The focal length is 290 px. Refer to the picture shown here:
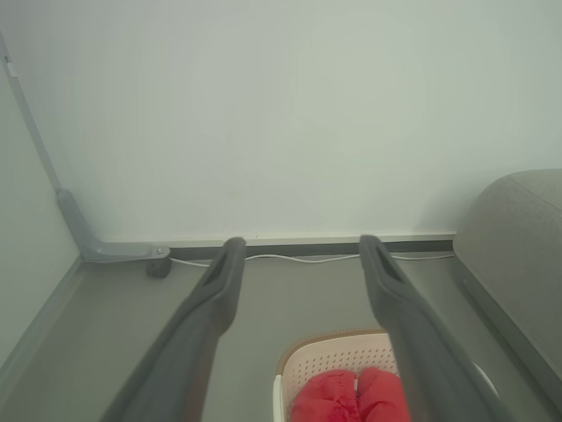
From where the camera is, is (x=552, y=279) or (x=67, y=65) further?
(x=67, y=65)

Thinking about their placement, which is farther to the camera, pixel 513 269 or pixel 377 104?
pixel 377 104

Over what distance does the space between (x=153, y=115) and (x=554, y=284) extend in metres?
0.82

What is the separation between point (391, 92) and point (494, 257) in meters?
0.42

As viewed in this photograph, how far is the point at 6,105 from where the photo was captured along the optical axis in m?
0.53

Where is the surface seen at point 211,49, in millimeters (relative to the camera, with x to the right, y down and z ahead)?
(-131, -307, 563)

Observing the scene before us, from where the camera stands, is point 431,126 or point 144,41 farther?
point 431,126

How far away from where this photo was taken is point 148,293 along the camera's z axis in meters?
0.73

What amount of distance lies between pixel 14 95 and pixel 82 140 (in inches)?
5.19

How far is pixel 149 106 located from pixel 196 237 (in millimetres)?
345

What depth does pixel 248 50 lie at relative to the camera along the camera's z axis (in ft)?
1.86

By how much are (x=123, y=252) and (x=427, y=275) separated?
2.708ft

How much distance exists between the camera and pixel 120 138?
64.7 centimetres

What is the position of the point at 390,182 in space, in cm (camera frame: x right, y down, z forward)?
(29.1, -7.5, 73.6)

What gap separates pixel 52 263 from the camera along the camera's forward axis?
2.112 ft

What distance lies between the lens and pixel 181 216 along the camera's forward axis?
0.77 metres

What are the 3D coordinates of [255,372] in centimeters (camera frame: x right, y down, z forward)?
(-4.9, 31.7, 54.8)

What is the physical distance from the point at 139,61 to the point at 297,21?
309mm

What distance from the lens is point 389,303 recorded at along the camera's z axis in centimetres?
7.7

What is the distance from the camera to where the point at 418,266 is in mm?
814

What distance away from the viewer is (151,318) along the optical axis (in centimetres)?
66.0
